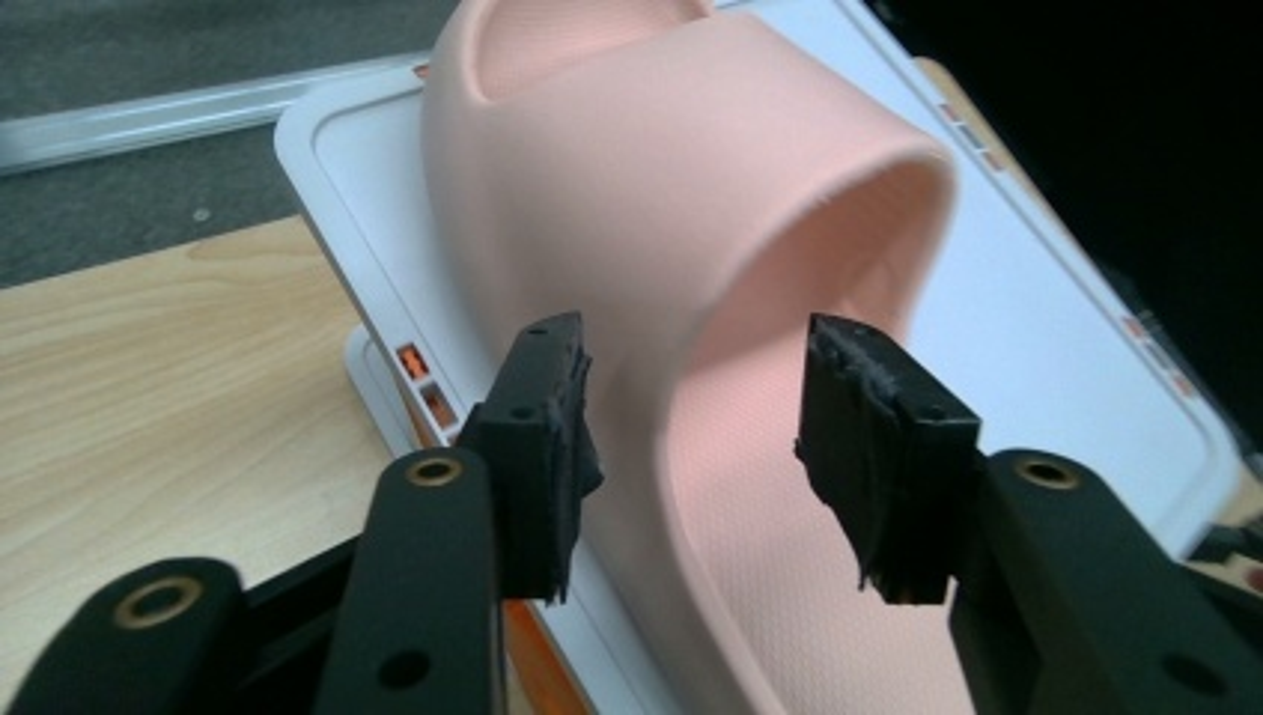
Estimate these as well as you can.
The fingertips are twenty-four centimetres off the tabletop.
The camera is thirty-three centimetres above the tabletop.
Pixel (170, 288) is zero centimetres above the tabletop.
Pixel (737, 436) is eighteen centimetres above the tabletop.
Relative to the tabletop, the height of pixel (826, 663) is eighteen centimetres.
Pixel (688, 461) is eighteen centimetres above the tabletop.
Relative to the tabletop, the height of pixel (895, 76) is nineteen centimetres.
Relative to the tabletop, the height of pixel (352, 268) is eighteen centimetres.
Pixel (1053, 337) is eighteen centimetres above the tabletop.
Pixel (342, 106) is eighteen centimetres above the tabletop.
